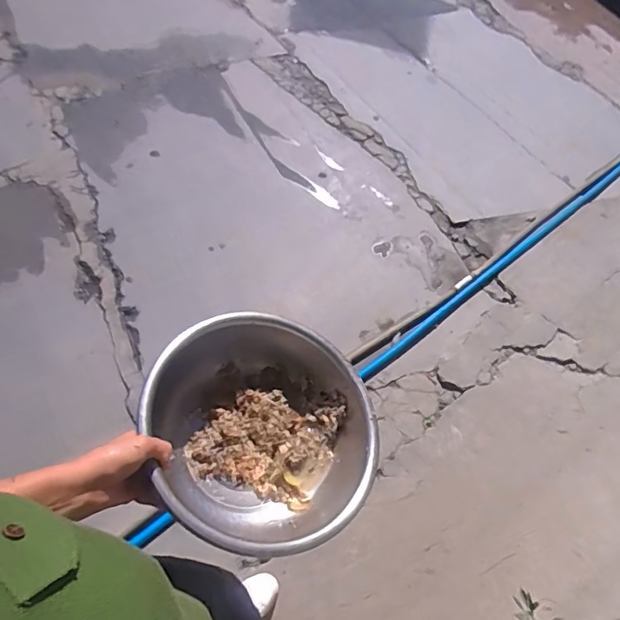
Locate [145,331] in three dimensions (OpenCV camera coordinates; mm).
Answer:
(-595, 77, 1762)

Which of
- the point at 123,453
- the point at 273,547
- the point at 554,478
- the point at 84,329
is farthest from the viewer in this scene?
the point at 84,329

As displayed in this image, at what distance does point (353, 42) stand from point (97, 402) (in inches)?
86.80

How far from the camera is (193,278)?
1.883 meters

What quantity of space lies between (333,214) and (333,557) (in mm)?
1267

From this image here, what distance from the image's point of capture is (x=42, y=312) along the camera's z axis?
5.818 feet

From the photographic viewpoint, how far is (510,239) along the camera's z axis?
1907mm

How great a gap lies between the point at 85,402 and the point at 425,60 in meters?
2.350

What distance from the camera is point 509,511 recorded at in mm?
1404

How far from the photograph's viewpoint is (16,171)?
7.081ft

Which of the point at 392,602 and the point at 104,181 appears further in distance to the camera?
the point at 104,181

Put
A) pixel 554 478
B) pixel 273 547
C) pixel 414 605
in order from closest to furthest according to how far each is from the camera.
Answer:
1. pixel 273 547
2. pixel 414 605
3. pixel 554 478

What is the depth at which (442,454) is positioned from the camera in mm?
1495

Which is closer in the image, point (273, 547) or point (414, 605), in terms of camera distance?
point (273, 547)

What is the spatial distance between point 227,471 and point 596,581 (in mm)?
1169

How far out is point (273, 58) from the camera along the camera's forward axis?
244.4 centimetres

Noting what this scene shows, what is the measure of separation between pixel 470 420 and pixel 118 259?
4.673 ft

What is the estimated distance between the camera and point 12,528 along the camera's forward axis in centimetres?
27.0

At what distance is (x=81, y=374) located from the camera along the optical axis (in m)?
1.674

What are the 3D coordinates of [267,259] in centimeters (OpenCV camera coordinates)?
(-16.5, -19.9, 190.8)

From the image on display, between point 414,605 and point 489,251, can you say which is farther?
point 489,251

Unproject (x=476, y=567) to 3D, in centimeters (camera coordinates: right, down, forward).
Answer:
(45.4, 70.2, 132.9)

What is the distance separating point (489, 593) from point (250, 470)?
0.987m
